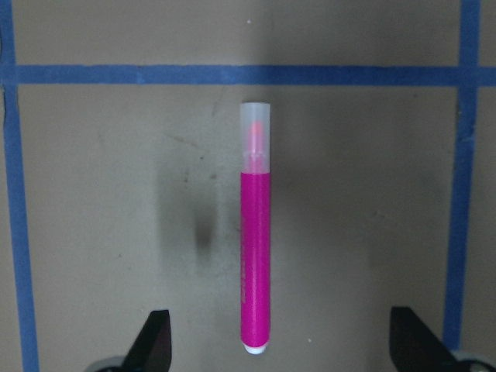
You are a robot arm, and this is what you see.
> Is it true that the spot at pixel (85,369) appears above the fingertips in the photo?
No
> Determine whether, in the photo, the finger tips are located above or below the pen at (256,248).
Below
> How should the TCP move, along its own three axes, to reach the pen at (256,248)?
Left by 1.0 cm, up by 2.5 cm, forward by 2.2 cm
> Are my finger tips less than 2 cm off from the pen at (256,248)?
No
